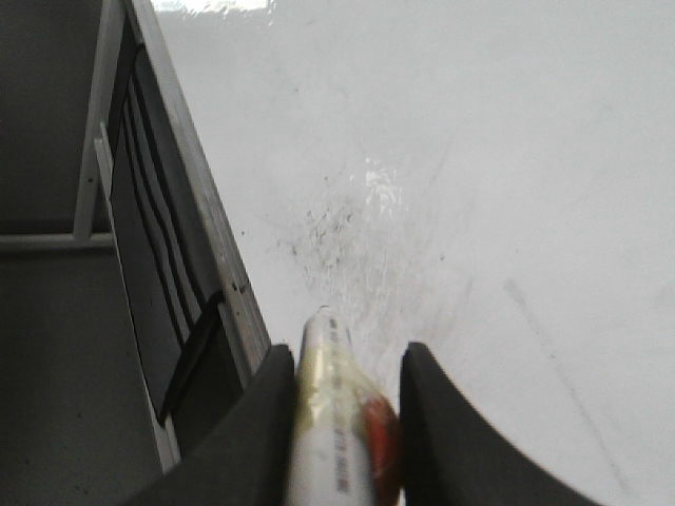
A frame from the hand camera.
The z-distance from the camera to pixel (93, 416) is 111.0 cm.
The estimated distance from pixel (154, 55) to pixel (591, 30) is 37.7 cm.
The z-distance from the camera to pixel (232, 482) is 6.7 cm.
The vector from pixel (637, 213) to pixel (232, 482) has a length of 26.8 cm.
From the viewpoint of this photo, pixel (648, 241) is 26.4 cm away.
